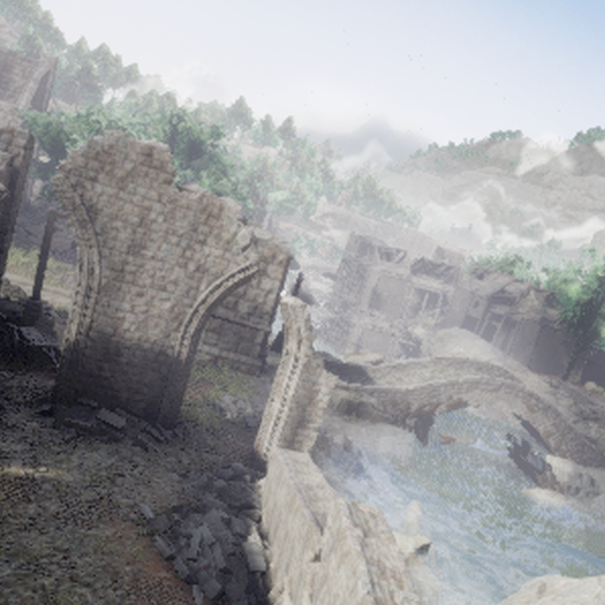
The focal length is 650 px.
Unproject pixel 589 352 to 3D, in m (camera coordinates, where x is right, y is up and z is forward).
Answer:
(30.11, -5.35, 64.89)

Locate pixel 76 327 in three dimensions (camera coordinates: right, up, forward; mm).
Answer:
(-5989, -847, 18412)

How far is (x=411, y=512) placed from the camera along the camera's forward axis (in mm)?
22810

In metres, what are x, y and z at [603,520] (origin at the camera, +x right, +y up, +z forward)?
(15.40, -11.18, 30.45)

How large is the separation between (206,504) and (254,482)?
2.21 meters

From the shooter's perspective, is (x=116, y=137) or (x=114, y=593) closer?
(x=114, y=593)

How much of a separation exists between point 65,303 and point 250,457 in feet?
50.7

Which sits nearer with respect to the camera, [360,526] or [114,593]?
[360,526]

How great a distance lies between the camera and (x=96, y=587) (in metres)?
10.9

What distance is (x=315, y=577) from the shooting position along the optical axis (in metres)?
9.92

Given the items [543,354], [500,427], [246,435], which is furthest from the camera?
[543,354]

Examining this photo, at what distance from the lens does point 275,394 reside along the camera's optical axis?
788 inches

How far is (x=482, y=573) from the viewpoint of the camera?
857 inches

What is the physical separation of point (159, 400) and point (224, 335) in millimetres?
10828

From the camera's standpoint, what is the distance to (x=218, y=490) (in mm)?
16344

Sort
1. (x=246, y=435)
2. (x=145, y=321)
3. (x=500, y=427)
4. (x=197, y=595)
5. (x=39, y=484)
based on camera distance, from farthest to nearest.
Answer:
1. (x=500, y=427)
2. (x=246, y=435)
3. (x=145, y=321)
4. (x=39, y=484)
5. (x=197, y=595)

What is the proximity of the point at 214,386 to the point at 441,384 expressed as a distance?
43.3 ft

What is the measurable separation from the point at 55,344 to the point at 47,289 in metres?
11.6

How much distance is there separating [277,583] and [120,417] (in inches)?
313

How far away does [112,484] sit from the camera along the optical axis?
15.3m

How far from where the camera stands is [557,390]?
5536cm

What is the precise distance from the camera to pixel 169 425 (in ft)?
64.3

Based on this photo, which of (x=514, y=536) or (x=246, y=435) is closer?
(x=246, y=435)
